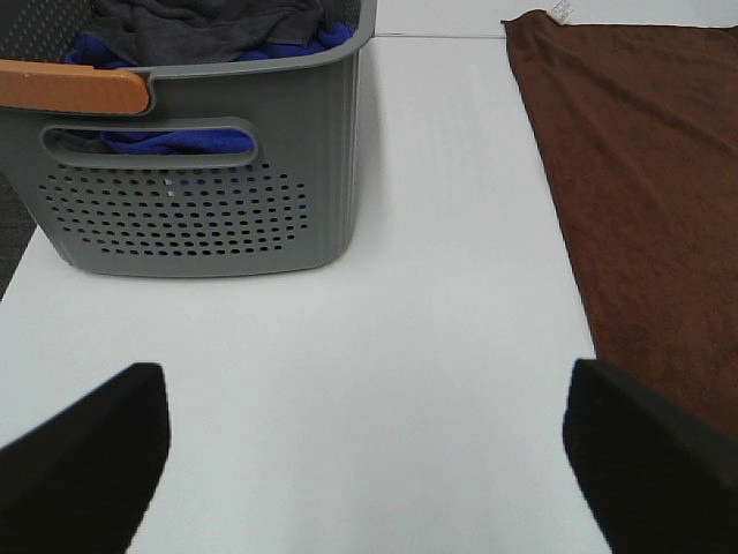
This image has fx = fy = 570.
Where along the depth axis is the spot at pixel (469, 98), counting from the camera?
approximately 24.0 inches
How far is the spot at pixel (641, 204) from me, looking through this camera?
approximately 20.0 inches
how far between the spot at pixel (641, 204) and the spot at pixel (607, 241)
approximately 2.4 inches
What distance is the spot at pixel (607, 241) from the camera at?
approximately 18.9 inches
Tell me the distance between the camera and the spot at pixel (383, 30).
approximately 27.4 inches
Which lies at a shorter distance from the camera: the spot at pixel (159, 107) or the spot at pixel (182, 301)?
the spot at pixel (159, 107)
